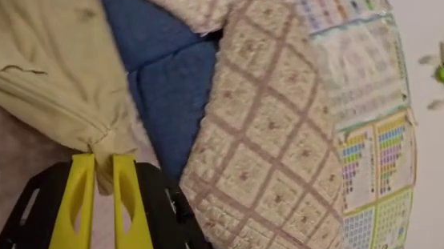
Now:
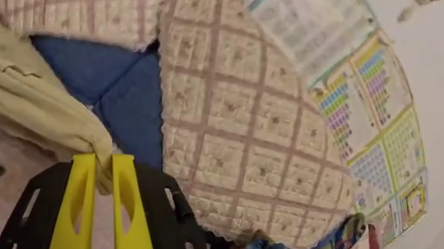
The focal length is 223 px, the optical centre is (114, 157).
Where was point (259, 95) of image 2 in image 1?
[299, 124]
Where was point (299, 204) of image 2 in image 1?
[296, 241]
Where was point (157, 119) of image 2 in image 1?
[199, 110]
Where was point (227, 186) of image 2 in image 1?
[242, 202]
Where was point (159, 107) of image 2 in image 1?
[204, 98]
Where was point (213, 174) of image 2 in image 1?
[234, 186]
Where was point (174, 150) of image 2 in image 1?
[205, 148]
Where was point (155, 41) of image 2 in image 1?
[219, 31]
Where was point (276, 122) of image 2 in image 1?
[305, 155]
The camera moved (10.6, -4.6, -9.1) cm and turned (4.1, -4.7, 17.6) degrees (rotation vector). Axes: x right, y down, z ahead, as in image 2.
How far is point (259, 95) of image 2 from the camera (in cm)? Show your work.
Match in image 1: (299, 124)
Lens distortion: too large to triangulate
Depth ≈ 60.4 cm
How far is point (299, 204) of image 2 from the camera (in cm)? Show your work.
Match in image 1: (296, 241)
Lens distortion: too large to triangulate
Depth ≈ 64.4 cm
